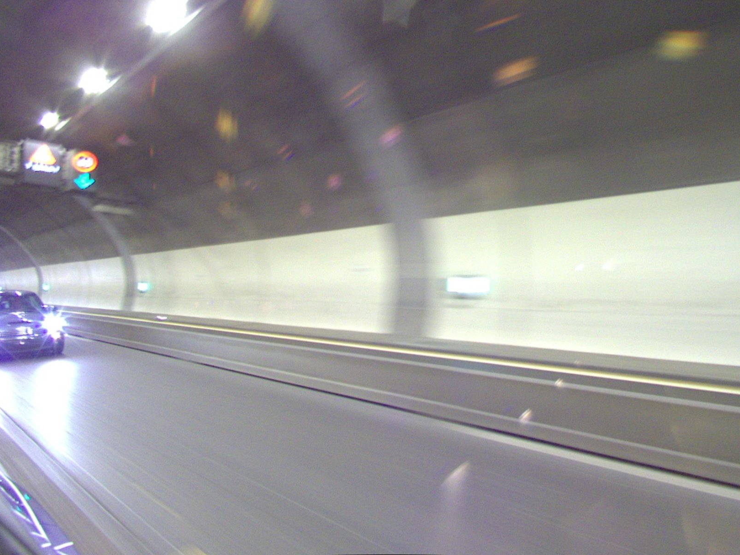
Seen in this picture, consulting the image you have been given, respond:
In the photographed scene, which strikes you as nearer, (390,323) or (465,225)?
(465,225)

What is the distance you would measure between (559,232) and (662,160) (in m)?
2.24

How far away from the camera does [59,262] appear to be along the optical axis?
3485 centimetres

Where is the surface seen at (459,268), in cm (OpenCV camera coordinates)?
(218, -20, 1114)

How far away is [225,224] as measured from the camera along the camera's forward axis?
17876 millimetres

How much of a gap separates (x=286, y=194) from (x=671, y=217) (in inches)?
415

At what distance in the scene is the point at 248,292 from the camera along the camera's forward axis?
58.2 feet

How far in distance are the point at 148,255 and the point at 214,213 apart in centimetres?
794

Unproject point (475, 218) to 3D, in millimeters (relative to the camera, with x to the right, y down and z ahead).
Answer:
(2448, -1322, 10602)

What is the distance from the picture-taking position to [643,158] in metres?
7.95

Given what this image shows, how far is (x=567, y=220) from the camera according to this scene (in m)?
9.18

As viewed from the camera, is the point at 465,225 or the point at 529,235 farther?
the point at 465,225

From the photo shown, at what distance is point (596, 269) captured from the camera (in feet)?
29.2

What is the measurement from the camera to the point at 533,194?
9.52 m

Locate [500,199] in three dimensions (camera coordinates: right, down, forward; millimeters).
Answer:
(2878, -1679, 10045)

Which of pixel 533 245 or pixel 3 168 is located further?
pixel 3 168

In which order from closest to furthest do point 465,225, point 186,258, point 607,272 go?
point 607,272
point 465,225
point 186,258

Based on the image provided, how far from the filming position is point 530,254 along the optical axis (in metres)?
9.86

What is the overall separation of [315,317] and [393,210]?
14.8ft

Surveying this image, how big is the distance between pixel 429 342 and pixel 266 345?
393cm

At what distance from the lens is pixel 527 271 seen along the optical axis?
9902 millimetres

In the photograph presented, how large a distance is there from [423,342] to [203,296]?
42.0 ft

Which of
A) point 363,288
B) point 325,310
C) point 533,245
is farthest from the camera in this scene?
point 325,310
